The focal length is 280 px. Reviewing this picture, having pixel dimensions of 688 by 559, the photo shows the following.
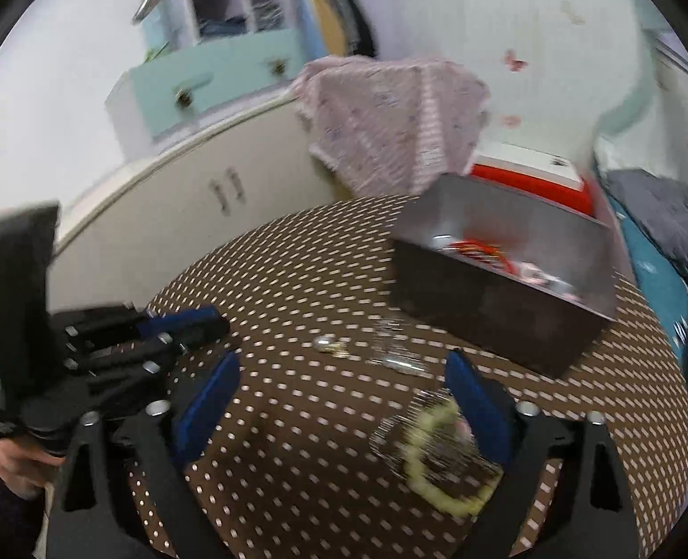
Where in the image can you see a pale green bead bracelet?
(436, 459)

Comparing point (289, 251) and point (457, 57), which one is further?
point (457, 57)

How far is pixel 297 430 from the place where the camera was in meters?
0.147

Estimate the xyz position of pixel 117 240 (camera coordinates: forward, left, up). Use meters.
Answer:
(0.493, 0.545, 0.092)

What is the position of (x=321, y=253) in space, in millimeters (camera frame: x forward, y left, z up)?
(256, 21, 24)

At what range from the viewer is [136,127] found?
1.763 ft

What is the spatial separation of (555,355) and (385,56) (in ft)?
5.109

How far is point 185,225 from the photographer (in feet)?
2.154

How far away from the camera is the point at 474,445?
118 millimetres

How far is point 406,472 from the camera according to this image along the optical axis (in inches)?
4.71

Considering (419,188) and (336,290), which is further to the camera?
(419,188)

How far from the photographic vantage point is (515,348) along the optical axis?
0.472 ft

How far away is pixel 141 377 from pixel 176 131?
0.809 metres

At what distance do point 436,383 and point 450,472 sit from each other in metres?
0.058

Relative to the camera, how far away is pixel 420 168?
0.789 m

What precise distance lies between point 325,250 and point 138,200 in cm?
57.0

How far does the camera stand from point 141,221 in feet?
1.767

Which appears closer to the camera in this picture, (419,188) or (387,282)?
(387,282)
